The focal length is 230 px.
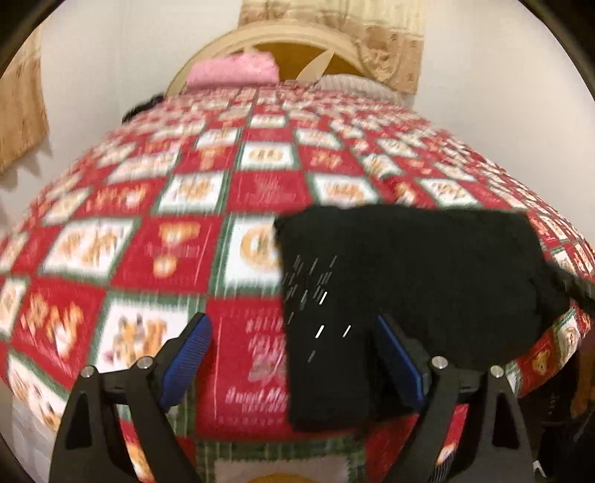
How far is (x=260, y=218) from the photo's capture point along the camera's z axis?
22.0 cm

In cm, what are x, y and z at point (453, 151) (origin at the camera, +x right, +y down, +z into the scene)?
(51.5, -32.3, 53.3)

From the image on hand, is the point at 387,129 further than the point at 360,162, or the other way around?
the point at 387,129

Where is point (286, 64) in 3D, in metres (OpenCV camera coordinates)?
(-0.031, -1.398, 1.261)

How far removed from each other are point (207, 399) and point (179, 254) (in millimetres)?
122

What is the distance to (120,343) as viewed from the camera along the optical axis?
4.73 inches

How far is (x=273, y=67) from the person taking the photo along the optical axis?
43.09 inches

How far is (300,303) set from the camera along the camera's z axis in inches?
5.39

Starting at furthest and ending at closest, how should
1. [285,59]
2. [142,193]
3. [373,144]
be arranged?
[285,59]
[373,144]
[142,193]

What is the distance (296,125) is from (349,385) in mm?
482

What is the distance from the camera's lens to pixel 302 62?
125.8cm

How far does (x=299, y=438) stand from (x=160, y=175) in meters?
0.34

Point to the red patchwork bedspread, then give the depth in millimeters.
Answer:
(179,245), 187 millimeters

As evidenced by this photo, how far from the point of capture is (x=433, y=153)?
1.442 ft

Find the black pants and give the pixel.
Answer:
(409, 275)

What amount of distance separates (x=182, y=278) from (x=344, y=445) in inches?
6.39

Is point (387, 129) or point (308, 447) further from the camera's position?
point (387, 129)

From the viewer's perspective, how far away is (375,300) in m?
0.13

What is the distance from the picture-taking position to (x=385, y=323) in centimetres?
10.3
